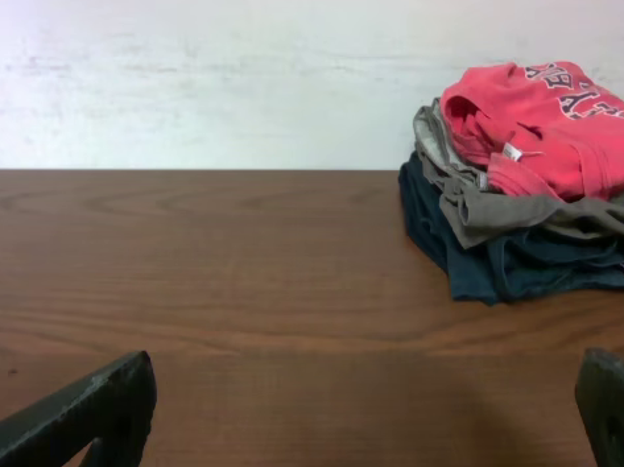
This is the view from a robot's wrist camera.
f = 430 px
the black garment at (529, 264) side relative to gripper (left/right):
right
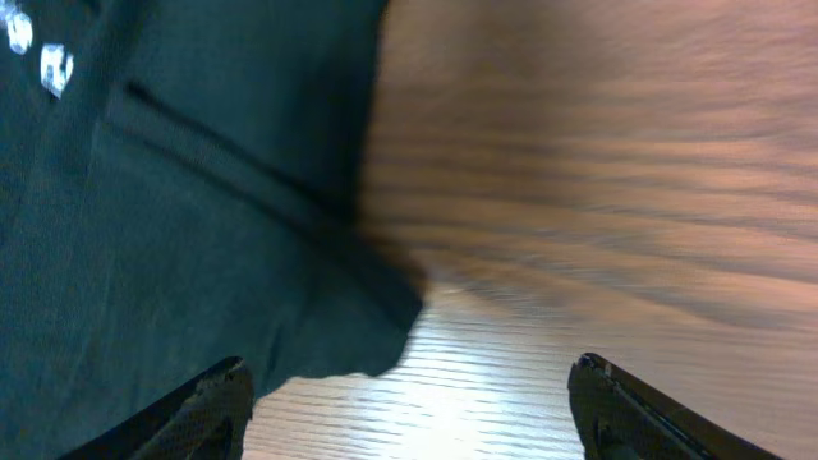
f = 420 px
the black garment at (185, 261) side relative to gripper (left/right):
left
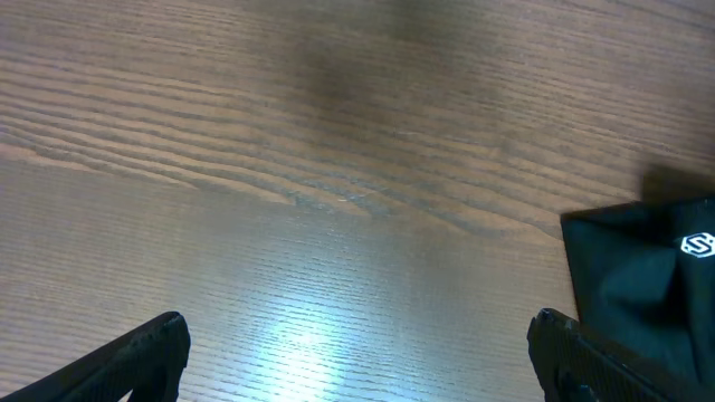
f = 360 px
the black garment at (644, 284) side relative to gripper (left/right):
right
